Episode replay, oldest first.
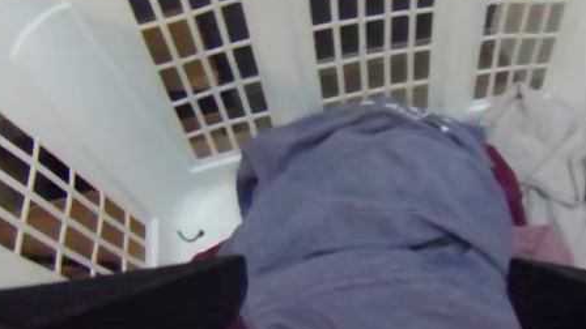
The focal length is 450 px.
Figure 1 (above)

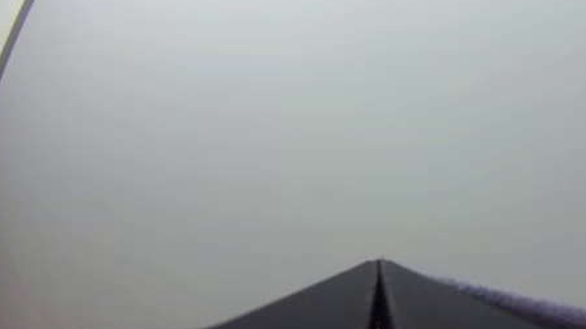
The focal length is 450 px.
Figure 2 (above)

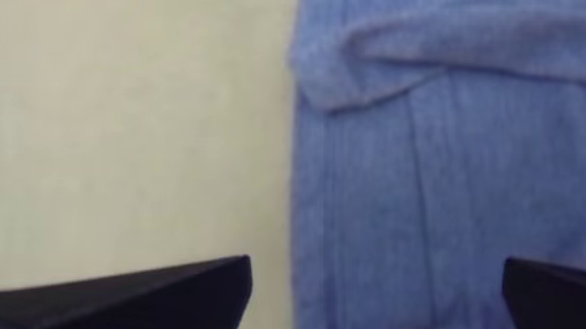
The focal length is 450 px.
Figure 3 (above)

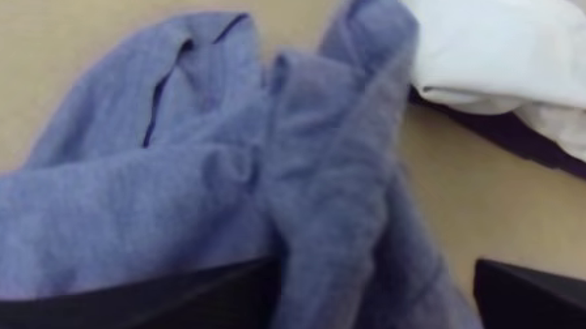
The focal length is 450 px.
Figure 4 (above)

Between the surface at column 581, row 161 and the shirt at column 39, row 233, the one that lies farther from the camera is the surface at column 581, row 161.
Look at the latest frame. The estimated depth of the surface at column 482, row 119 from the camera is 29.3 cm.
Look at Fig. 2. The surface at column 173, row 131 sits 53.8 cm from the camera.
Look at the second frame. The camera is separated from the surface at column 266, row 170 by 52.2 cm.
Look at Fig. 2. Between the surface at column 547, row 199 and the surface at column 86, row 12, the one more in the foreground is the surface at column 547, row 199.
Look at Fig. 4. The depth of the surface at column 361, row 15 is 12.4 cm.
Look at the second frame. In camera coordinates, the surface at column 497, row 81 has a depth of 49.5 cm.
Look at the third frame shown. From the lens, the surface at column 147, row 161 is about 19.6 cm away.
